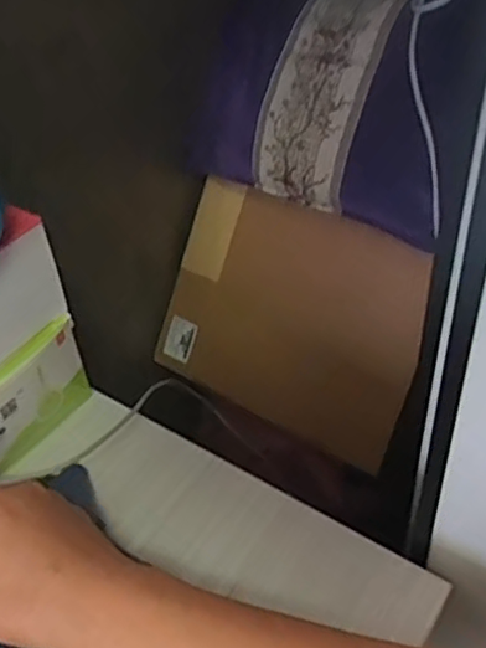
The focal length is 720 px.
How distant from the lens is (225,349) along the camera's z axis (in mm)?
683

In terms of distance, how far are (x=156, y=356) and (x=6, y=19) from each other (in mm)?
365

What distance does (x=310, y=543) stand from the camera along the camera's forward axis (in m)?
0.445

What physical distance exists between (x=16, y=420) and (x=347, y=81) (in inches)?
13.97

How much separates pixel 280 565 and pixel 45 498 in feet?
0.493

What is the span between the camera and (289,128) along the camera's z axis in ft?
1.937

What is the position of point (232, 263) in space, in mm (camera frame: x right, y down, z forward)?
(-10, -57, 676)

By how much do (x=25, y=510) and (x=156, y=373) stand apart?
1.249 feet

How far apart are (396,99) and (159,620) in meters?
0.407

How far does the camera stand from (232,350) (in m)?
0.678

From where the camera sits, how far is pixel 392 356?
24.08 inches

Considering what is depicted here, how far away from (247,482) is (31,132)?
0.284 metres

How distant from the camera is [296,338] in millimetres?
643

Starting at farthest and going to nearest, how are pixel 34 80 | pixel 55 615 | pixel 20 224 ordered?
pixel 34 80, pixel 20 224, pixel 55 615

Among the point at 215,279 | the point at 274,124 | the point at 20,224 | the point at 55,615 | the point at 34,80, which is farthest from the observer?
the point at 215,279

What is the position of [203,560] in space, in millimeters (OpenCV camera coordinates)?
(-23, 143, 439)

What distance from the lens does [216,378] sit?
686 mm

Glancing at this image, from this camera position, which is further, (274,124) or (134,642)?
(274,124)

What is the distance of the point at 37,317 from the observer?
1.508 ft

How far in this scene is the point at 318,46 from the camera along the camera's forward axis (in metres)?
0.579

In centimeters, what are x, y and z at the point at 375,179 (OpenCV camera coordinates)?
(10.6, -11.6, 56.9)

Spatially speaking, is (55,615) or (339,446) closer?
(55,615)

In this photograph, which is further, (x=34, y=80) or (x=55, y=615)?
(x=34, y=80)
